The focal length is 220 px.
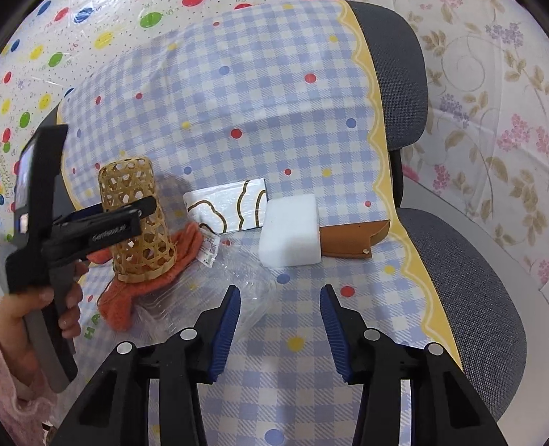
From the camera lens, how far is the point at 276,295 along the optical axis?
230 millimetres

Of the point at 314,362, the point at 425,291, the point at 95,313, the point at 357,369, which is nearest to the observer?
the point at 357,369

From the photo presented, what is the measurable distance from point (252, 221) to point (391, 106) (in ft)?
0.884

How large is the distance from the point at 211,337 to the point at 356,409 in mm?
141

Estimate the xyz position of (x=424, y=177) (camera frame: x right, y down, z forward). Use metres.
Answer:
(0.340, -0.109, 0.417)

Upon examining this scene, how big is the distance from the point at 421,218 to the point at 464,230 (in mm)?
190

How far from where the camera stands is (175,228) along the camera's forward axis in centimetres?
34.2

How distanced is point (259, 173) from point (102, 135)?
274mm

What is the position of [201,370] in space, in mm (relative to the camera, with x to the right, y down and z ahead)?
(-26, 50, 62)

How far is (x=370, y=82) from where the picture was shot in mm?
248

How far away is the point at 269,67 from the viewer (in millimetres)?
253

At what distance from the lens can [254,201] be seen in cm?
31.8

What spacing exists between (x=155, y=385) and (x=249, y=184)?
0.279 metres

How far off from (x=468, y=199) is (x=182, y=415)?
0.500 meters

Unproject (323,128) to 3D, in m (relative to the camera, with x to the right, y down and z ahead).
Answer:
(0.067, -0.131, 0.285)

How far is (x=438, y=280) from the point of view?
193 millimetres

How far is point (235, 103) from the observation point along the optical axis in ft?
0.891

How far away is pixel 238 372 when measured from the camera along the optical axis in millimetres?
162

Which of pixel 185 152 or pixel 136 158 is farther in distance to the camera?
pixel 185 152

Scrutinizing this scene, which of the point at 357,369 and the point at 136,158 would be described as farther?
the point at 136,158

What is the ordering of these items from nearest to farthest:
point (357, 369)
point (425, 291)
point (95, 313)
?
point (357, 369) < point (425, 291) < point (95, 313)

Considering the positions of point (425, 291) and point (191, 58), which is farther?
point (191, 58)

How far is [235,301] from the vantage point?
111mm
